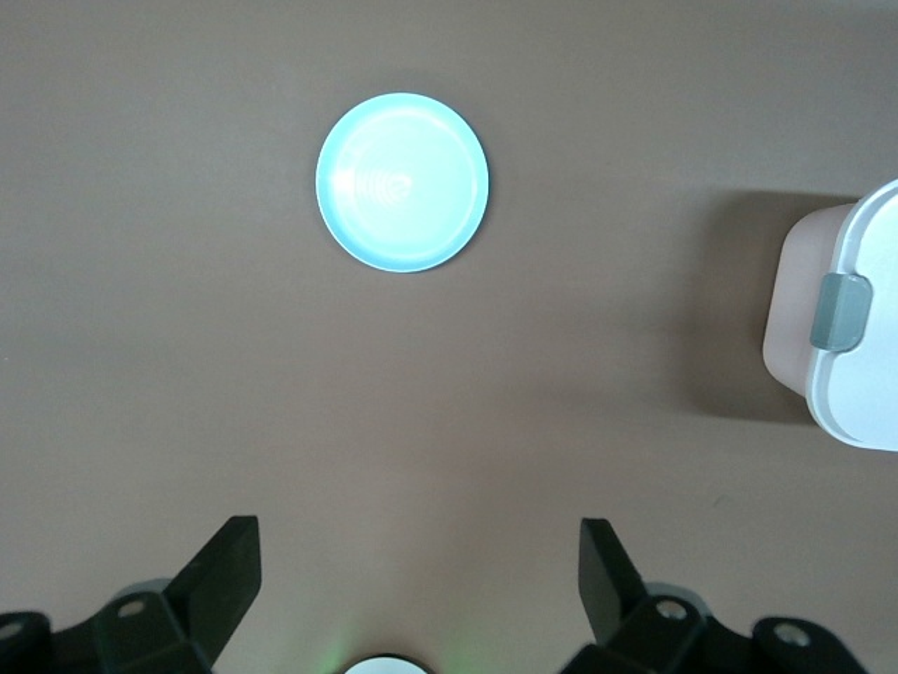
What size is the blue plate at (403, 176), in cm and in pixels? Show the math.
True size ≈ 18.5 cm
Edge pixels: (401, 93), (401, 271)
Apparent size = 271 - 93 = 178 px
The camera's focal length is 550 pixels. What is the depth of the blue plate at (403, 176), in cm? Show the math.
Depth = focal length × true size / apparent size = 550 × 18.5 / 178 = 57.2 cm
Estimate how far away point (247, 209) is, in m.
0.607
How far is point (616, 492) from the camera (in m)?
0.658
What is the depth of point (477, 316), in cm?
62.2
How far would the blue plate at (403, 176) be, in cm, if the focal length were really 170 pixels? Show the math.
Depth = focal length × true size / apparent size = 170 × 18.5 / 178 = 17.7 cm
